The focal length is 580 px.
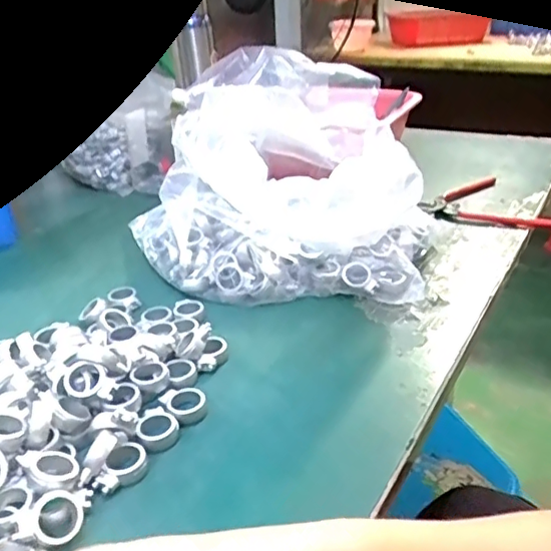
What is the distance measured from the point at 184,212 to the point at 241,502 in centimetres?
27.3

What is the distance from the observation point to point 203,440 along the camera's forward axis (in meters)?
0.36

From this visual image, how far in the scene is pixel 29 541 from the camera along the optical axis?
28.3cm

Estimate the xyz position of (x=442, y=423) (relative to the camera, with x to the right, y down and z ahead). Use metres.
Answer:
(0.198, 0.176, 0.684)

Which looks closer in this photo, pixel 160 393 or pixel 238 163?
pixel 160 393

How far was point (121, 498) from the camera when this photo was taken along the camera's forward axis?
0.32 metres

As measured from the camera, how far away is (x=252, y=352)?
43.5 centimetres

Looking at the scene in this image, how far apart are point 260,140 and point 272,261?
15.1 centimetres

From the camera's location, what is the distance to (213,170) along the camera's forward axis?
49.3 centimetres

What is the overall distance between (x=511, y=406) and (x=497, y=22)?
0.93 metres

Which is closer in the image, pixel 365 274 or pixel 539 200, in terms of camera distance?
pixel 365 274

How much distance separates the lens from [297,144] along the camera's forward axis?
2.040 ft

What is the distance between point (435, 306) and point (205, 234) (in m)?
0.21

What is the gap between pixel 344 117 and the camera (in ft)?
2.53

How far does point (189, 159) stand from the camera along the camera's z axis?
499mm

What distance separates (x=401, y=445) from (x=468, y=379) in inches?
43.97

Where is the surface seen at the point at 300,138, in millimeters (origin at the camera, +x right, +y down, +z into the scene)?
(26, -145, 612)

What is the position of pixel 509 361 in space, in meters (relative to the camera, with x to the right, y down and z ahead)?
(0.594, 0.218, 1.462)

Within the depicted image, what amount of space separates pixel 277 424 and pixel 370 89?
1.799 feet

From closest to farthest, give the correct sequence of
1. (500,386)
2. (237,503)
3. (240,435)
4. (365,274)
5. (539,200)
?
1. (237,503)
2. (240,435)
3. (365,274)
4. (539,200)
5. (500,386)

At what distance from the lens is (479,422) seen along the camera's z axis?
1372 millimetres

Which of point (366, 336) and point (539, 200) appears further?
point (539, 200)

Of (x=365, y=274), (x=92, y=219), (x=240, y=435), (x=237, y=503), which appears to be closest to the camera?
(x=237, y=503)
